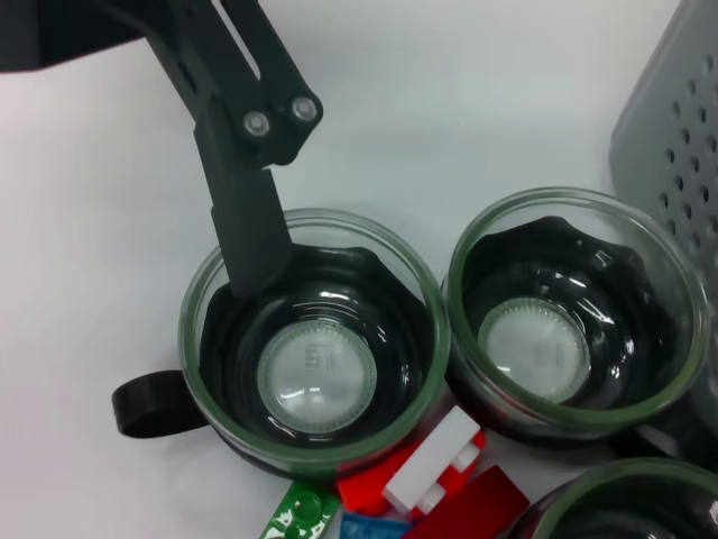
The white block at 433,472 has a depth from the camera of 0.189m.
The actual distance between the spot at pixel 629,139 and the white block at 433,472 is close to 0.127m.
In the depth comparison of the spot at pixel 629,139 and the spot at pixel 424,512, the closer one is the spot at pixel 424,512.
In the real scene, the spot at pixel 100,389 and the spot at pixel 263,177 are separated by 0.112m, point to point.
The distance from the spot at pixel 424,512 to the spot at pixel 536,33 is 0.211m.
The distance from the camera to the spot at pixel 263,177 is 0.148m.
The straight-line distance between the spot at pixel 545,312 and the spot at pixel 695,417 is 0.057m.
